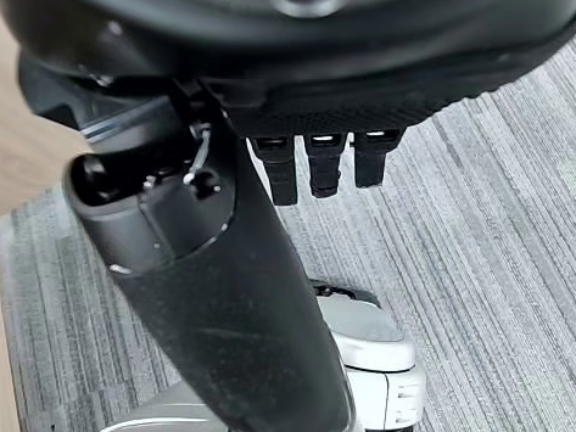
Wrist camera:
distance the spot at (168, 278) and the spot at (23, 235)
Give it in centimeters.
~78.7cm
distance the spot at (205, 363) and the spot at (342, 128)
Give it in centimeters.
~6.1cm
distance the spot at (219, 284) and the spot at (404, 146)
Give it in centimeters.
~60.7cm
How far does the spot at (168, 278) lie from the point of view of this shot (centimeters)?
~7.0cm
